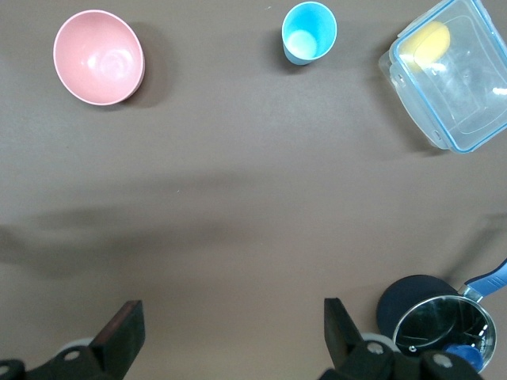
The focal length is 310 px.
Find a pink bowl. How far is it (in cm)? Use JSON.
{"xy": [97, 51], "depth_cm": 48.4}
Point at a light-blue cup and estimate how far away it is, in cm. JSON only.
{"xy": [309, 27], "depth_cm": 47.7}
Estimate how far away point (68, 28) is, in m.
0.444
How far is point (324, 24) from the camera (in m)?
0.448
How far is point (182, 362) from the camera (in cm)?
60.7
